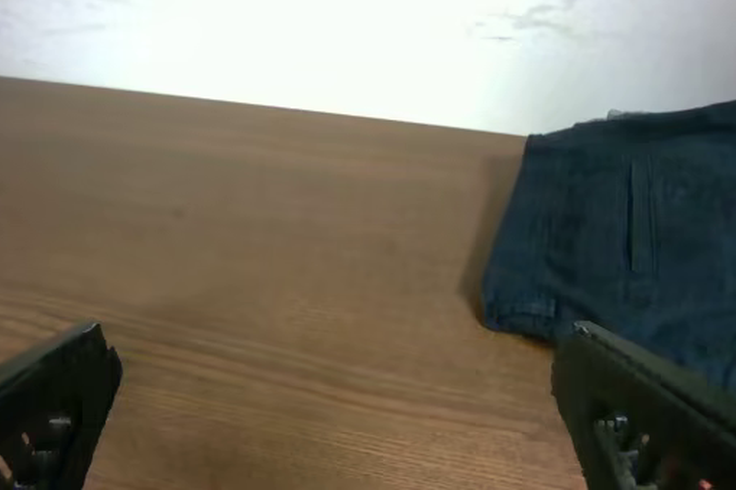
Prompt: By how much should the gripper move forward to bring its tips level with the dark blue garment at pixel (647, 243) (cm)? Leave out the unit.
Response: 19.9

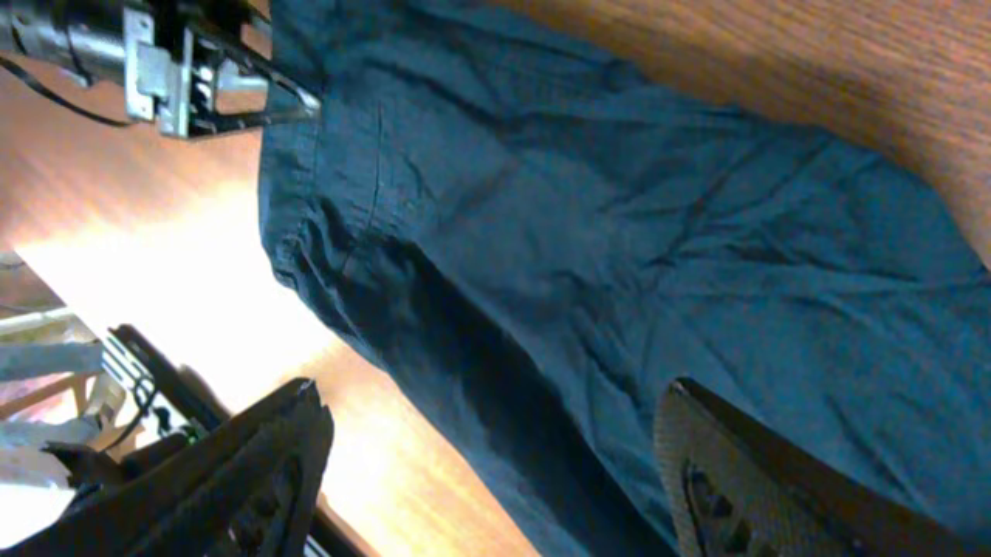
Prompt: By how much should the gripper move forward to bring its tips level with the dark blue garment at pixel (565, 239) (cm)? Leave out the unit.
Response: 21.2

